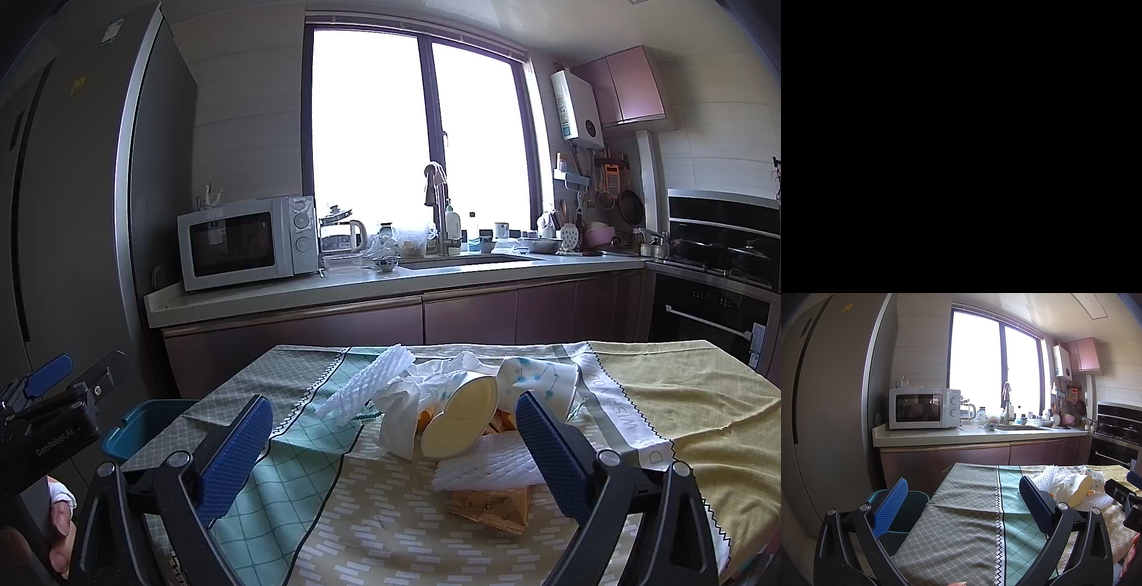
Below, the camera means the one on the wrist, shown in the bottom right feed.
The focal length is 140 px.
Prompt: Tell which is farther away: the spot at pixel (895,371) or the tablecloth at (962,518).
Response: The spot at pixel (895,371), it's more distant.

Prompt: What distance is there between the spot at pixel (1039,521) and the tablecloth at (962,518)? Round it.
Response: Just about 21 cm.

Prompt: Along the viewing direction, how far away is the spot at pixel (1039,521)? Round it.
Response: It's about 7 cm away.

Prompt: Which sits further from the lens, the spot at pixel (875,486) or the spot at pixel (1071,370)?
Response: The farther one is the spot at pixel (1071,370).

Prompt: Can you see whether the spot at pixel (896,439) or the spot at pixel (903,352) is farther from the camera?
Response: The spot at pixel (903,352), by depth.

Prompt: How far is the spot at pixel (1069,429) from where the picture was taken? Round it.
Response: The spot at pixel (1069,429) sits about 127 cm away.

